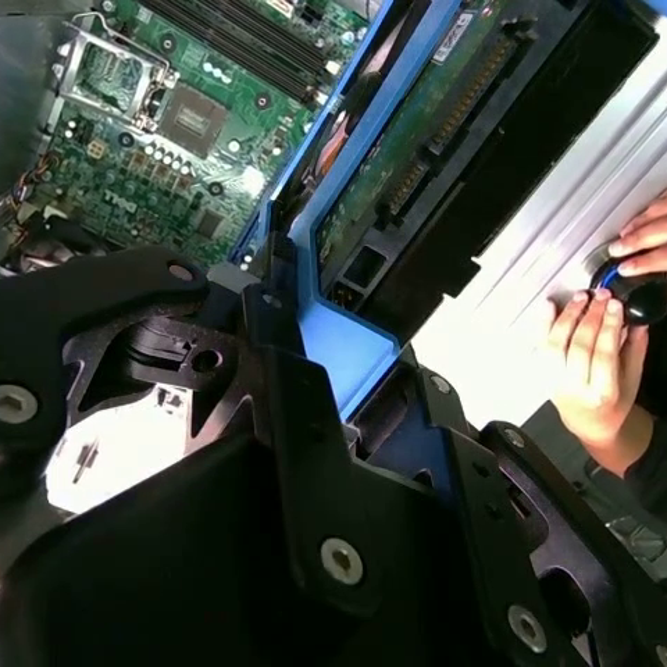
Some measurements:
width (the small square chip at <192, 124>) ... 0.041 m
